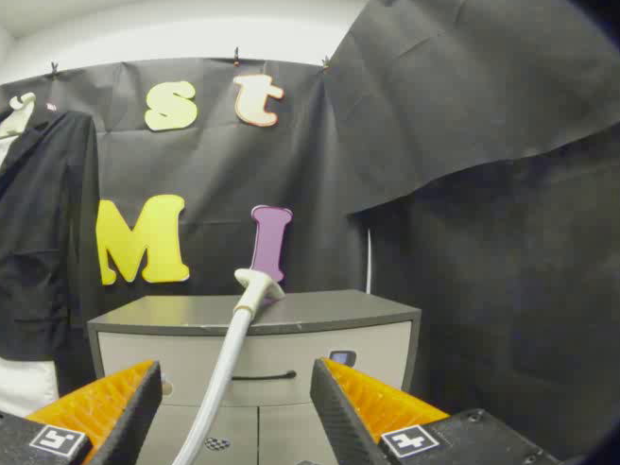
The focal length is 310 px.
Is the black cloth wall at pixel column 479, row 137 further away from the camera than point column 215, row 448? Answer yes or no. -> Yes.
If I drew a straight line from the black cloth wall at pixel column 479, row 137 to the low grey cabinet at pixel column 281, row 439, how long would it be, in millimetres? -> 706 mm.
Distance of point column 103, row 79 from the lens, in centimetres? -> 87.6 cm.
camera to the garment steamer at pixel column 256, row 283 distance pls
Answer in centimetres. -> 52.7 cm.
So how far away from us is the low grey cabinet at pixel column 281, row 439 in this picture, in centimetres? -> 39.9 cm.
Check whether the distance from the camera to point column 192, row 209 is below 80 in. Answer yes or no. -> Yes.
